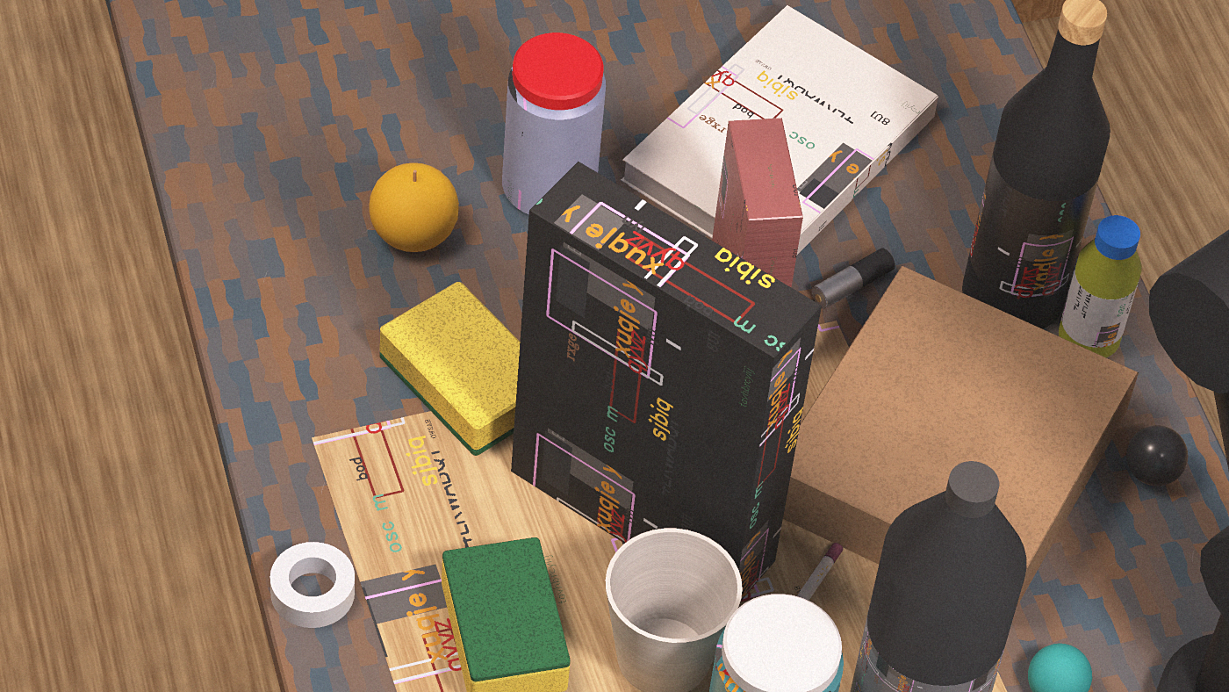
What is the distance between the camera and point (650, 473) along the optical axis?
2253mm

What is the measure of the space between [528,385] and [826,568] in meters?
0.243

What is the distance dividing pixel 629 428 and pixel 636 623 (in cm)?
14.3

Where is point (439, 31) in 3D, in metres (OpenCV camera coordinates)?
(-0.135, -0.243, 2.615)

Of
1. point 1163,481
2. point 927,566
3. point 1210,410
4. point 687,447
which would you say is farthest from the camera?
point 1210,410

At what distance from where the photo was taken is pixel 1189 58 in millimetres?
3538

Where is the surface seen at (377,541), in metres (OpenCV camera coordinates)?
(-0.162, 0.134, 2.320)

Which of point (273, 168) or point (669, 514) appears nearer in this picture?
point (669, 514)

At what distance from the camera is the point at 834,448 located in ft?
7.641

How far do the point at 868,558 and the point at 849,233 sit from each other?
0.962 feet

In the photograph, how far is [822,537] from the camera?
234.5cm

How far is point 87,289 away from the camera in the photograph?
128.21 inches

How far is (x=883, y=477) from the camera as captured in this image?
2.317m

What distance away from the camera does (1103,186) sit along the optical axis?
11.224 feet

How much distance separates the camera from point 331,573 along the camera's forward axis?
7.522ft

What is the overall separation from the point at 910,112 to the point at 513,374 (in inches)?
15.80

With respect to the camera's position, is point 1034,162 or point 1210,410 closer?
point 1034,162
